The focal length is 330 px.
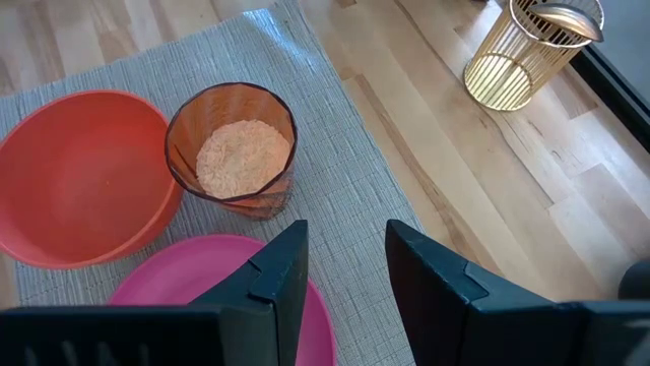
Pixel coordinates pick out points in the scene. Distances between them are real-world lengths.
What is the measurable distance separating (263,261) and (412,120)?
315 millimetres

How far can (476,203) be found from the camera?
325mm

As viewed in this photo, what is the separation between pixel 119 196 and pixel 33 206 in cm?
6.2

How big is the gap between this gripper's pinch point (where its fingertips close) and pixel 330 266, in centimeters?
20.1

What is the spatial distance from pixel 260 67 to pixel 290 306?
1.148 feet

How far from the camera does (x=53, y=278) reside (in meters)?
0.29

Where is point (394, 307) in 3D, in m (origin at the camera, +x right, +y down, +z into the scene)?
(0.063, 0.110, 0.291)

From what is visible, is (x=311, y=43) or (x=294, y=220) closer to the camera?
(x=294, y=220)

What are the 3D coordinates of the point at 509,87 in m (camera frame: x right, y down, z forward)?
(0.198, -0.101, 0.346)

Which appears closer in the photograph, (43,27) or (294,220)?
(294,220)

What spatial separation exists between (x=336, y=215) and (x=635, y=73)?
1.208 ft

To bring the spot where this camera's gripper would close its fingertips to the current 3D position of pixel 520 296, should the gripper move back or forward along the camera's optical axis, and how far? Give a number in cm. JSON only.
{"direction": "back", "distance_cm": 4.9}

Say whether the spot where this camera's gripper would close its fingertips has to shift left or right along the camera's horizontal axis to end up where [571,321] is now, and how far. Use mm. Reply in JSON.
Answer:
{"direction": "right", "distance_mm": 19}

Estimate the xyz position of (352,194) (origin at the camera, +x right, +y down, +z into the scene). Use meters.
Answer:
(0.029, 0.011, 0.326)

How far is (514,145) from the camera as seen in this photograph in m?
0.35

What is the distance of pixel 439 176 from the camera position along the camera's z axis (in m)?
0.33

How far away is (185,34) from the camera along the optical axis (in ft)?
1.28

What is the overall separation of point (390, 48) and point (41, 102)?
0.40 meters

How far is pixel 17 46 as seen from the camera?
384 mm

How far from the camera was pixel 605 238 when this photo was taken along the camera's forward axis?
1.033 ft

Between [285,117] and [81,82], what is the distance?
28.7 centimetres

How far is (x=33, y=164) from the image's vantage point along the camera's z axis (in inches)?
10.95

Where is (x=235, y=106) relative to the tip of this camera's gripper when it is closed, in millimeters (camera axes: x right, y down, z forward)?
(-78, -77, 141)

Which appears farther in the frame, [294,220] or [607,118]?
[607,118]

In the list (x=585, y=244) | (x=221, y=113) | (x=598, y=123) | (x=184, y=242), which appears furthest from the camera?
(x=598, y=123)

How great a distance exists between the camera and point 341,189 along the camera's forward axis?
0.33 meters

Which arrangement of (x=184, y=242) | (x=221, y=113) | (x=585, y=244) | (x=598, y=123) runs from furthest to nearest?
(x=598, y=123) → (x=585, y=244) → (x=184, y=242) → (x=221, y=113)
